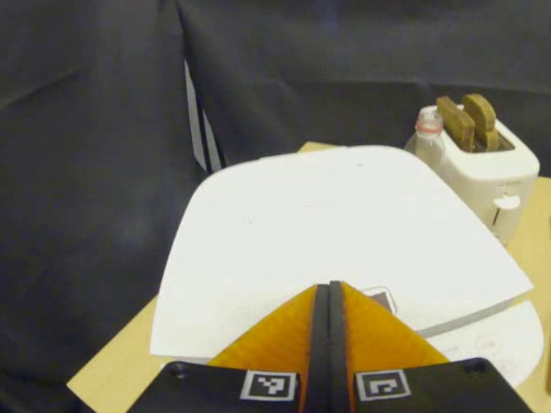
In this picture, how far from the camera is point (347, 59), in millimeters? Estimated at 602mm.
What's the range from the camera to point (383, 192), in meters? Approximately 0.231m.
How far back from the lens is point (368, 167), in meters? 0.262m, roughly.
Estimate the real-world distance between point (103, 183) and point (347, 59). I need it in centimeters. Around 69.2cm.
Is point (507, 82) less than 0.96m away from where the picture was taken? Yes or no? yes
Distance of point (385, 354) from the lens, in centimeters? It's about 8.7cm away.
